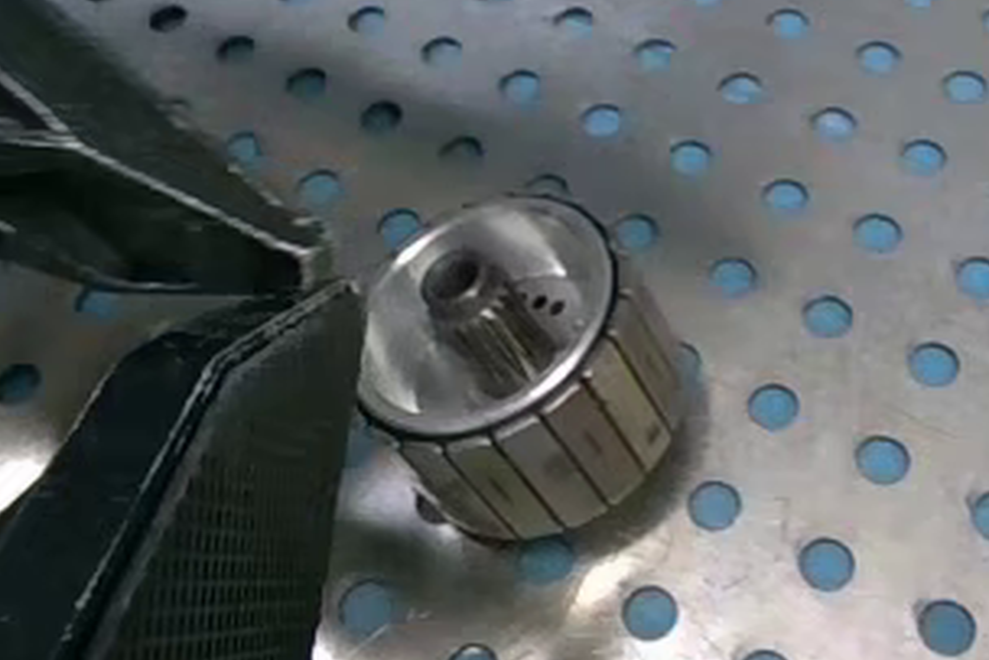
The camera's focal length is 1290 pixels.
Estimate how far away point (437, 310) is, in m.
0.139
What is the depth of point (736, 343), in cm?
16.5
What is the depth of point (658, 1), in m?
0.202
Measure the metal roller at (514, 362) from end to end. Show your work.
Real size ~ 3.8 cm
Endpoints: (416, 238), (622, 498)
Size in the image = sqrt((622 - 416)**2 + (498 - 238)**2) = 332 px
